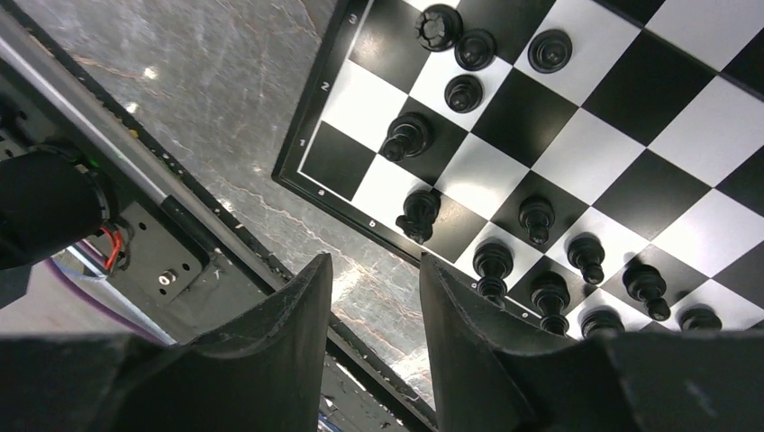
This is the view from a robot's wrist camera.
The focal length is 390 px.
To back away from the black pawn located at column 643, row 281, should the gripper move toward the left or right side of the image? left
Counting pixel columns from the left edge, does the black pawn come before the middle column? no
